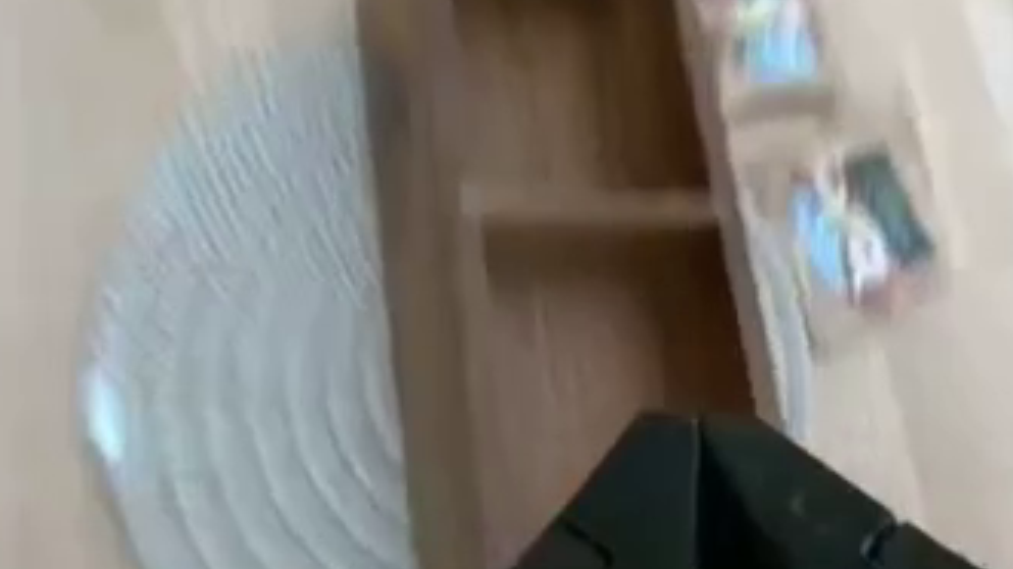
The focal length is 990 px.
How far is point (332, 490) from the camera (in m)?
0.235
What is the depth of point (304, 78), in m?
0.265
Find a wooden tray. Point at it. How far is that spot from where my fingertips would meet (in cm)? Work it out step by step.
Where the fingertips would meet: pixel (692, 433), depth ≈ 10.9 cm
Wooden tray: pixel (573, 304), depth ≈ 27.3 cm
Forward = object depth - fingertip depth = 27.3 - 10.9 = 16.4 cm
Right of the fingertips ≈ -1.7 cm
Down from the fingertips ≈ -0.8 cm
Distance = √(forward² + right² + down²) = √(16.4² + (-1.7)² + (-0.8)²) = 16.5 cm
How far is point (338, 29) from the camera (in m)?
0.275
